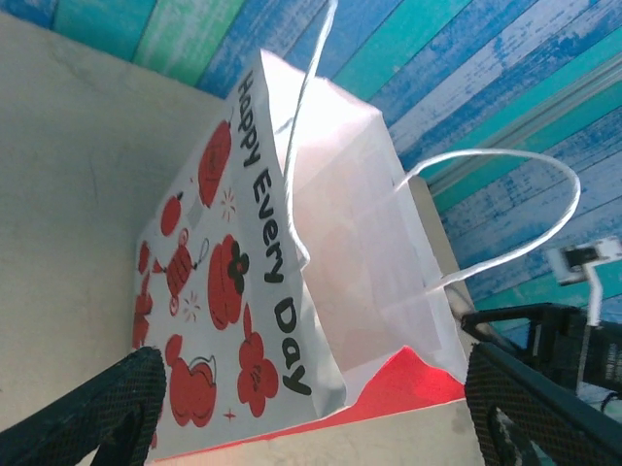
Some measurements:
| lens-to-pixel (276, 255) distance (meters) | 0.18 |
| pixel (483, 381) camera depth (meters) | 0.09 |
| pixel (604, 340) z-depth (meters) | 0.31 |
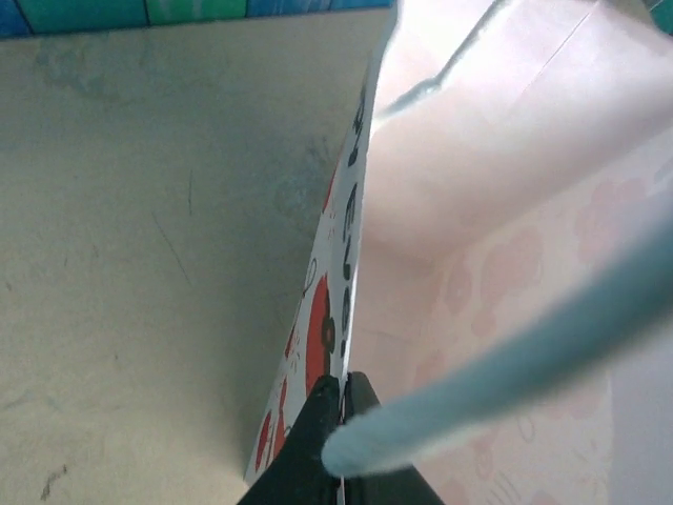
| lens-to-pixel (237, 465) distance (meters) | 0.30 |
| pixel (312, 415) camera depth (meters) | 0.07 |
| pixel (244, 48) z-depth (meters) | 0.39 |
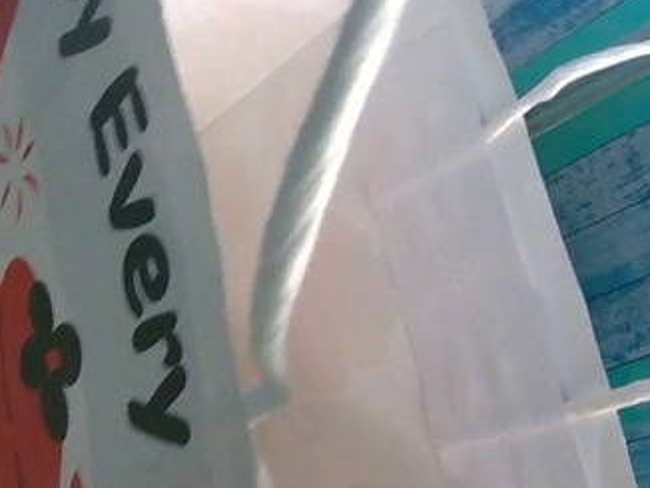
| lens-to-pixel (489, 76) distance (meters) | 0.22 |
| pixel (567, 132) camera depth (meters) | 0.93 |
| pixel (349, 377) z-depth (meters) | 0.23 |
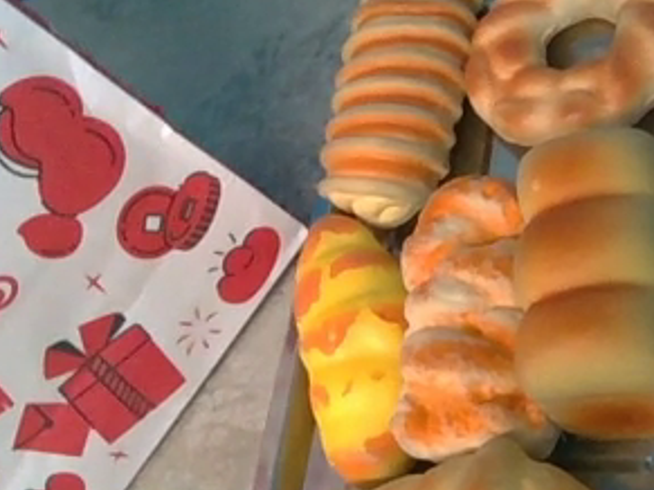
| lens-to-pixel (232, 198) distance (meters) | 0.41 |
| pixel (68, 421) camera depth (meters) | 0.41 |
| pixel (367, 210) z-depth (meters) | 0.40 |
